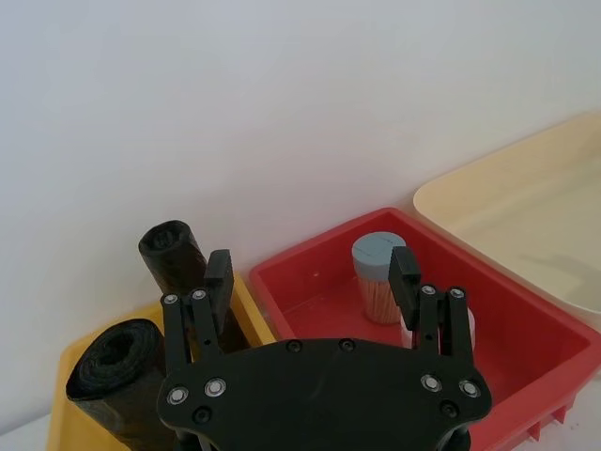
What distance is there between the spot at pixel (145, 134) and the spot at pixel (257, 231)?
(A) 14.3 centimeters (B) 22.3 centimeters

(A) 14.3 centimeters

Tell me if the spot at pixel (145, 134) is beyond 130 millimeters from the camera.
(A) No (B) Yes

(B) Yes

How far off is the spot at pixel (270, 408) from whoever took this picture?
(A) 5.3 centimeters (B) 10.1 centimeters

(B) 10.1 centimeters

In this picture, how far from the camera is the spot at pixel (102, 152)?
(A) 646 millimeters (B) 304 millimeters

(B) 304 millimeters

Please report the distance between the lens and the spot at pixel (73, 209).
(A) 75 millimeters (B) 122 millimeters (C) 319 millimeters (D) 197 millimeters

(C) 319 millimeters

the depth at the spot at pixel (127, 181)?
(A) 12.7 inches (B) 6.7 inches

(A) 12.7 inches

